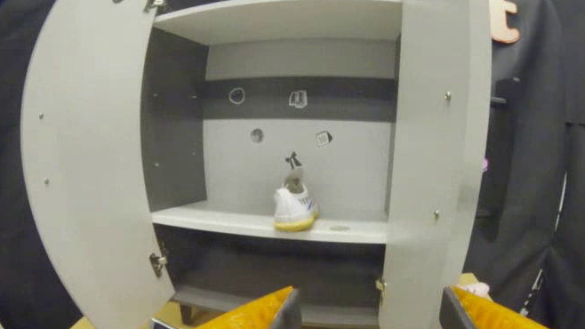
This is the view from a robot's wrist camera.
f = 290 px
nearer the camera, the spot at pixel (193, 290) or the spot at pixel (490, 124): spot at pixel (193, 290)
nearer the camera, the spot at pixel (276, 23) or the spot at pixel (571, 70): spot at pixel (276, 23)
nearer the camera, the spot at pixel (512, 260) or the spot at pixel (332, 128): spot at pixel (332, 128)
sensor-to-spot at pixel (230, 280) distance (cm): 62
